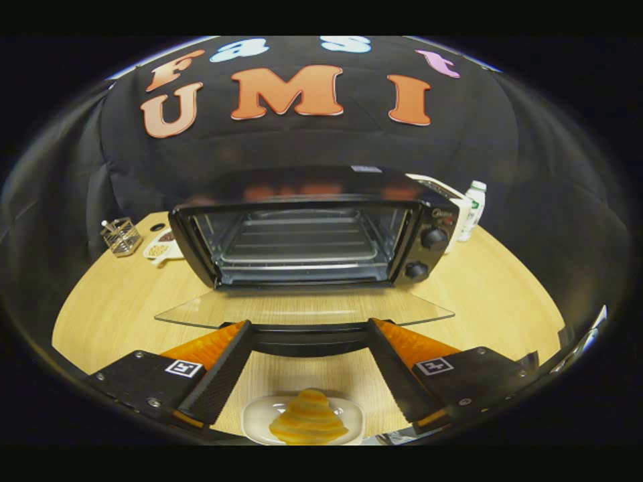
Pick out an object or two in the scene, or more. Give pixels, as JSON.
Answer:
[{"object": "food", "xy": [309, 418]}, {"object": "wire holder", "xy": [121, 235]}, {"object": "bottle", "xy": [473, 207]}, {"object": "white dish", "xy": [258, 418]}, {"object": "toaster oven", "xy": [313, 227]}]

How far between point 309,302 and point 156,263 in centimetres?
36.6

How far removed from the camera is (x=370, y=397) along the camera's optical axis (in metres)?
0.206

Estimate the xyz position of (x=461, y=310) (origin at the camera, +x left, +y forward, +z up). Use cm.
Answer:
(-27.5, 34.2, -14.9)

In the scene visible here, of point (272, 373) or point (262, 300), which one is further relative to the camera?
point (262, 300)

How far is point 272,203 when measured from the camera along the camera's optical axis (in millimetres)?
249

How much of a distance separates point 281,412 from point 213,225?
31.7 centimetres

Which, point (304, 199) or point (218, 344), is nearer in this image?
point (218, 344)

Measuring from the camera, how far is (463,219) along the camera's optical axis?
410mm

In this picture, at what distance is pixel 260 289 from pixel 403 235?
246mm

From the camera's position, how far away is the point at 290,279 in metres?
0.356

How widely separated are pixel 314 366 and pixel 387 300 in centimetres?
18.6

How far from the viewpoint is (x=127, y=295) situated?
0.315 metres

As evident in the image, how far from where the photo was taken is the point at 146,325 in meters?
0.266

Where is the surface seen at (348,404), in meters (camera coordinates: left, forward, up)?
(-0.037, 0.194, -0.228)

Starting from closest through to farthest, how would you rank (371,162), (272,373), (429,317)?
(272,373), (429,317), (371,162)

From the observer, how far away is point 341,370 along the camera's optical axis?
248mm

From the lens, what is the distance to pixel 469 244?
562 mm
